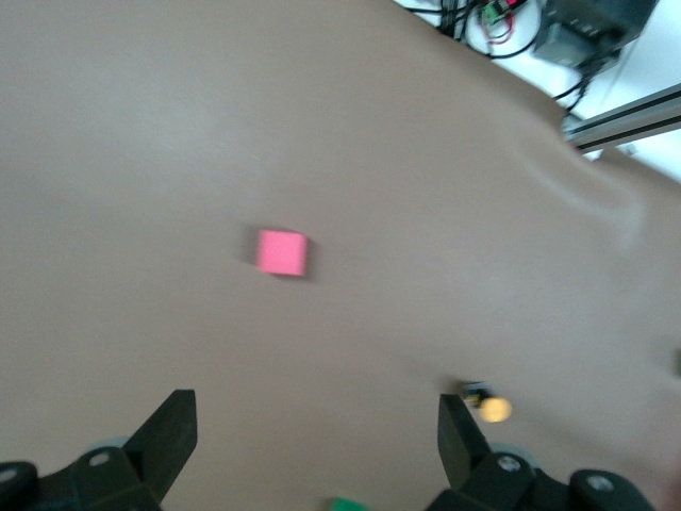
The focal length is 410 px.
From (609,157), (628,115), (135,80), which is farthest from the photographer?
(609,157)

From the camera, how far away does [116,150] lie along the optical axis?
62.0 centimetres

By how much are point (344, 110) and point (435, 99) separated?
14.8cm

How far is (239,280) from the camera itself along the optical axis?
650 mm

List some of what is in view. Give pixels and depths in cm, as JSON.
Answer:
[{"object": "button", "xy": [492, 407], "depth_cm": 61.2}, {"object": "red cube", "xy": [282, 252], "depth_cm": 59.4}]

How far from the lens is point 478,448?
11.5 centimetres

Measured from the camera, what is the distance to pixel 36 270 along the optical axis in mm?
622

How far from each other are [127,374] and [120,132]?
37.3cm

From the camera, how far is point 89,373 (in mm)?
639

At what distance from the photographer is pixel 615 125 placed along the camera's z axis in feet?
1.852

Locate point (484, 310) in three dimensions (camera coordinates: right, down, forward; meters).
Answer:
(0.236, 0.084, 0.690)

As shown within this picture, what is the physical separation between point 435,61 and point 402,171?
0.182 m

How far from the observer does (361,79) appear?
64.3 cm

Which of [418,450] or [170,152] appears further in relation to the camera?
[418,450]

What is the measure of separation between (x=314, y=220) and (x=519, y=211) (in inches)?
13.38

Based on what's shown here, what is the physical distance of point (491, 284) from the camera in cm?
68.7

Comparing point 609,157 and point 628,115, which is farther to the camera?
point 609,157

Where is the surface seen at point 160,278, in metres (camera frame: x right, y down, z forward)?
(-0.286, 0.028, 0.639)
